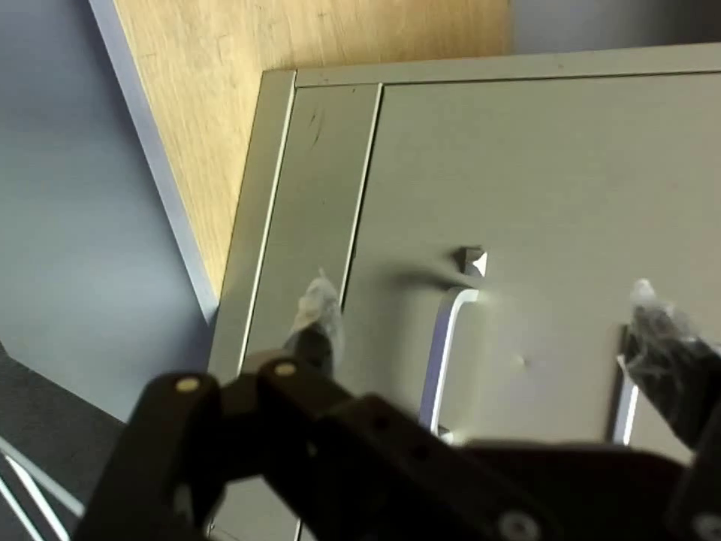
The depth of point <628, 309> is 10.8 in.
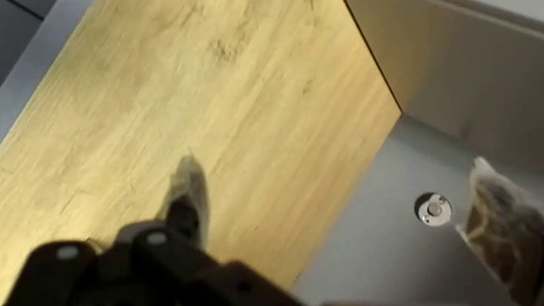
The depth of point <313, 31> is 17.6 in.
